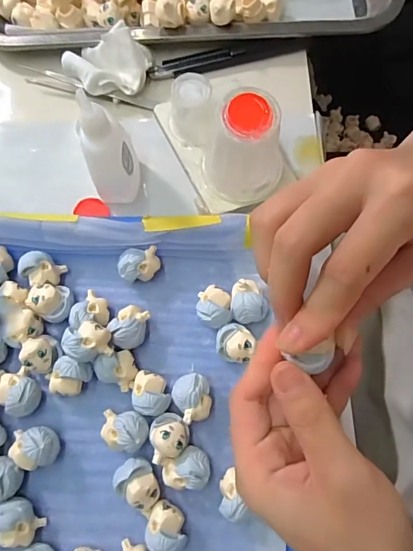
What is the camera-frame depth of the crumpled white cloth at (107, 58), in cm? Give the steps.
Edges: (81, 86), (148, 49)
Physical span across the view: about 5.8 cm
Apparent span = sqrt((148 - 81)^2 + (86 - 49)^2) = 77 px
Focal length: about 410 px
Distance from the camera = focal length * physical span / apparent span = 410 * 5.8 / 77 = 30.9 cm
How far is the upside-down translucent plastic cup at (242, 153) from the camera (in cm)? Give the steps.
Edges: (242, 88), (242, 205)
Physical span across the view: about 7.8 cm
Apparent span = 205 - 88 = 117 px
Distance from the camera = focal length * physical span / apparent span = 410 * 7.8 / 117 = 27.3 cm
